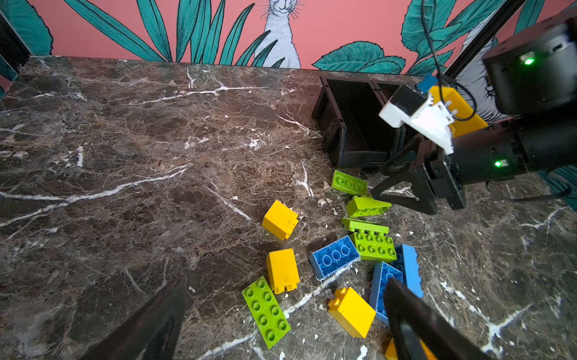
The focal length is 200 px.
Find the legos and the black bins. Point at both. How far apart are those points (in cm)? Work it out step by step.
Legos: at (282, 269), depth ≈ 24.9 cm
Black bins: at (359, 157), depth ≈ 37.0 cm
Offset across the image ≈ 19.6 cm
Depth offset = 37.0 - 24.9 = 12.1 cm
Straight-line distance = √(offset across the image² + depth offset²) = √(19.6² + 12.1²) = 23.0 cm
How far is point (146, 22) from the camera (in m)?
0.427
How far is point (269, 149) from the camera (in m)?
0.387
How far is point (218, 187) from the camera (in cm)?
32.4
